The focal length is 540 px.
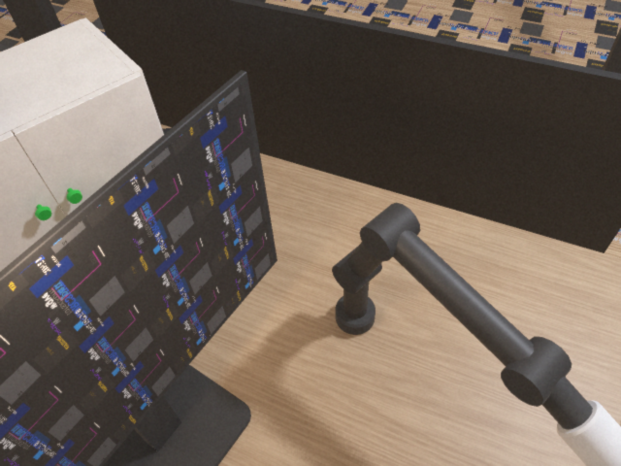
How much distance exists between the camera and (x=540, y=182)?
128.3 cm

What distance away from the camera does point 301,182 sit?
1201 mm

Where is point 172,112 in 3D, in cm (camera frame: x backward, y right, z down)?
(-168.1, -43.2, -37.8)

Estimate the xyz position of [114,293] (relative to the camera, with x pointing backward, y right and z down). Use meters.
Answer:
(-0.573, -0.209, 0.065)

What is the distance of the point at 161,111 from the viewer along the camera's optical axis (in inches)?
66.93

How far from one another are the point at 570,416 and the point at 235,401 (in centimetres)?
50.8

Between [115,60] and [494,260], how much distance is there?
807 millimetres

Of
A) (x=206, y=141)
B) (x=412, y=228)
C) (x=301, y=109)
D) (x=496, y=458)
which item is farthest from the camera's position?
(x=301, y=109)

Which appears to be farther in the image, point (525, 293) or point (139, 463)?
point (525, 293)

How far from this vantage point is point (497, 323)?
63.8 cm

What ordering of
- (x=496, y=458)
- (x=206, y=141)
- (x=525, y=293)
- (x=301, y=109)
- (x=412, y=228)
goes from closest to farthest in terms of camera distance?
(x=206, y=141), (x=412, y=228), (x=496, y=458), (x=525, y=293), (x=301, y=109)

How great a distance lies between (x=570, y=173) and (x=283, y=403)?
0.835 metres

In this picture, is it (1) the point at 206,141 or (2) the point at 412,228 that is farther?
(2) the point at 412,228

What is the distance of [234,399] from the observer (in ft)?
2.926

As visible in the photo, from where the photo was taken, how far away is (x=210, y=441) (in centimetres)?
85.2

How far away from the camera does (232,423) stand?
867 mm

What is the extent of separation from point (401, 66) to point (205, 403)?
2.691 feet

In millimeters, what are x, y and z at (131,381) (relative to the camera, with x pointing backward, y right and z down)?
(-674, -224, 186)

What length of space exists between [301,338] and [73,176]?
1.682 feet

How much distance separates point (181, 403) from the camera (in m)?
0.892

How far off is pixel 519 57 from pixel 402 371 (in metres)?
0.665

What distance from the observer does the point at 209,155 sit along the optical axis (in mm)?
609

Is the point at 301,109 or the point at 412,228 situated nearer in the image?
the point at 412,228
